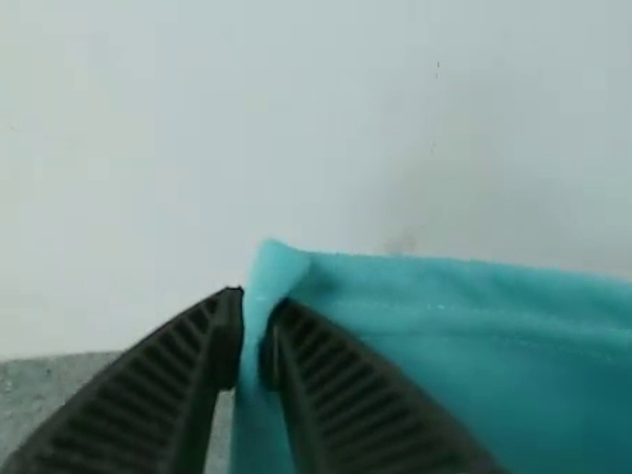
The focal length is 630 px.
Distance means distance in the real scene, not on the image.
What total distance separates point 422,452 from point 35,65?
298 mm

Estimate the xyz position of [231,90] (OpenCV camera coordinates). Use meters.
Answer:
(-0.043, -0.075, 0.322)

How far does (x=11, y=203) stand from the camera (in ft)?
1.199

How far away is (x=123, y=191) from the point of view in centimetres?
36.1

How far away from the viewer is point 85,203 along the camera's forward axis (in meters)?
0.365

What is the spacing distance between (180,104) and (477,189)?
0.575 ft

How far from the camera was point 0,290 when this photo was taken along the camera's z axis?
40.6 centimetres

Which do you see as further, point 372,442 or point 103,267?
point 103,267

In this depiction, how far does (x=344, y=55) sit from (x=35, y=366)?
0.965ft

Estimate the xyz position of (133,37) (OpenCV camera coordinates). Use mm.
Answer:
(-90, -98, 305)

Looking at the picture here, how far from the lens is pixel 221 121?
1.090 feet

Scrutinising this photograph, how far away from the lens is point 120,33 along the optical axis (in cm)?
30.3

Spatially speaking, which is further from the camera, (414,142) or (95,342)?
(95,342)

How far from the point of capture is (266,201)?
14.40 inches

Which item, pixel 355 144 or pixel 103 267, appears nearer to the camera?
pixel 355 144

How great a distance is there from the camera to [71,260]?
15.36 inches

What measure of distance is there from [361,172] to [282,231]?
6.1 cm
